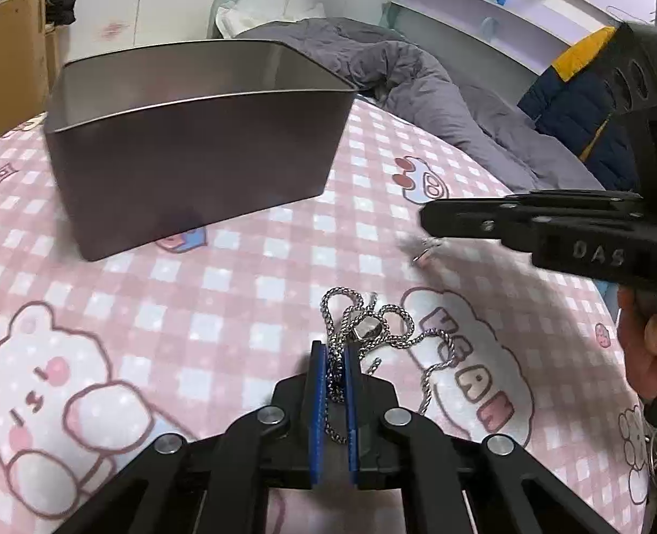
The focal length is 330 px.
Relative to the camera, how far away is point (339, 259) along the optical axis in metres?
0.165

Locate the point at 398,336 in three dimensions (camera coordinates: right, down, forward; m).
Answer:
(0.031, 0.031, 0.145)

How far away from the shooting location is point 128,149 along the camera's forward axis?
10.0 centimetres

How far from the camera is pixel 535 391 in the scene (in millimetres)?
143

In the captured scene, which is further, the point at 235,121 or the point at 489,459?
the point at 235,121

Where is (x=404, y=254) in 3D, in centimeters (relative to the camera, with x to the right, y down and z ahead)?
(4.2, -0.7, 18.1)

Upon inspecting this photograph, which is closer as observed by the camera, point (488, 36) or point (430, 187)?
point (430, 187)

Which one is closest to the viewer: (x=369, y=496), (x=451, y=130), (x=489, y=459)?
(x=489, y=459)

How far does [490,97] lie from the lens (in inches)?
43.73

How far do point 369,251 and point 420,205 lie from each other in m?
0.067

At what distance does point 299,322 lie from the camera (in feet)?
0.448

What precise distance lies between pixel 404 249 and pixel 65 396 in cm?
18.0

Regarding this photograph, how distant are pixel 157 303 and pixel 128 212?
0.132 feet

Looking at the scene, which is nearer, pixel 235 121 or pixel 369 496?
pixel 369 496

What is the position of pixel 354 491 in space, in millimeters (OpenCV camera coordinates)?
(9, 79, 97)

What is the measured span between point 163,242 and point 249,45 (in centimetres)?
13.9

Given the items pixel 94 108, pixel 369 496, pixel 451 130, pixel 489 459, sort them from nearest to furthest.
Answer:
1. pixel 489 459
2. pixel 369 496
3. pixel 94 108
4. pixel 451 130

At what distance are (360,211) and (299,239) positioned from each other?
48mm

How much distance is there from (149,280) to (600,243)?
0.564 feet

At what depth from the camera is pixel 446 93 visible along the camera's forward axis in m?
0.806

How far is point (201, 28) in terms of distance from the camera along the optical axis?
1.222 metres

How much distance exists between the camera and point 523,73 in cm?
125.8

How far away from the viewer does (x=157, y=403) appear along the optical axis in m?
0.098
